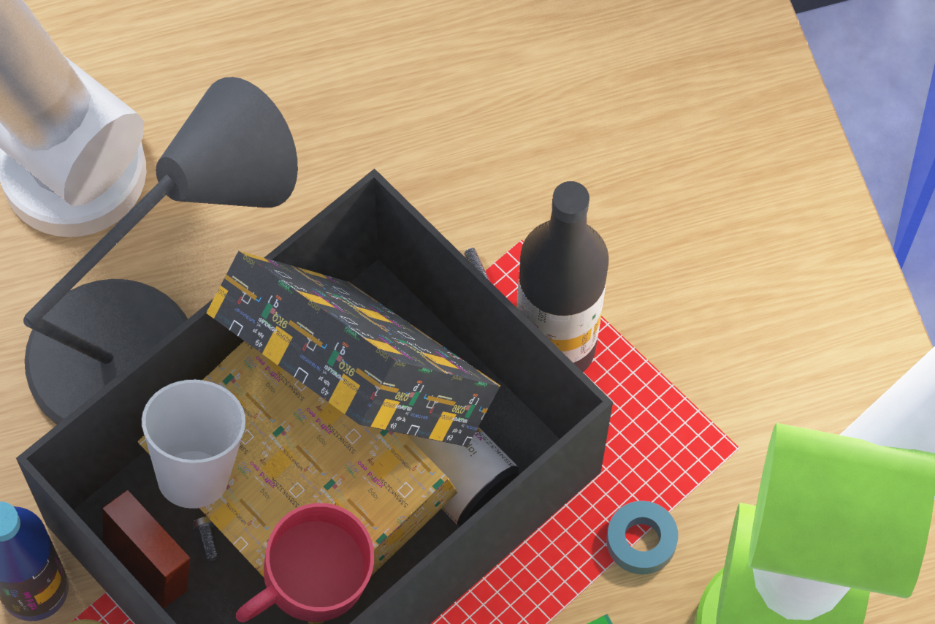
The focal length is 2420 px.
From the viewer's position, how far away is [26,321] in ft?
6.706

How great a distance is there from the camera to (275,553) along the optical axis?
2.036 meters

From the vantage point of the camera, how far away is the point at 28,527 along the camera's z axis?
200.5 centimetres

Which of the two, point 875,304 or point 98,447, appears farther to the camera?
point 875,304

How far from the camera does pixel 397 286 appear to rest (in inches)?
89.07

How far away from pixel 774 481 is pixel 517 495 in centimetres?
41.5

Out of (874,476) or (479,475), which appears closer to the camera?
(874,476)

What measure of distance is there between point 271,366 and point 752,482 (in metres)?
0.448

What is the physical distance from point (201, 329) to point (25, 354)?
22.3 centimetres

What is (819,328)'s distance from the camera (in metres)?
2.253

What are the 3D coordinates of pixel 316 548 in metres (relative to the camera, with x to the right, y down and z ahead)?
(-0.127, 0.199, 2.040)

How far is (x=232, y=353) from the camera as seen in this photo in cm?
211.5

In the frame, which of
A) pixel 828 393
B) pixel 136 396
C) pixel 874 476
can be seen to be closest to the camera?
pixel 874 476

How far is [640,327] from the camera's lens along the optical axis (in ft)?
7.385

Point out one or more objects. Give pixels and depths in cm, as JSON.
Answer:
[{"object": "cup", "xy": [193, 440], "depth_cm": 207.9}, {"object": "box", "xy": [352, 351], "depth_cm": 196.1}]

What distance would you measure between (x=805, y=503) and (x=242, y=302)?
585mm

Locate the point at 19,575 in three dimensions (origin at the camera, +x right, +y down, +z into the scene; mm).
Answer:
(-373, 219, 2016)

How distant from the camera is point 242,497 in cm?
207.7
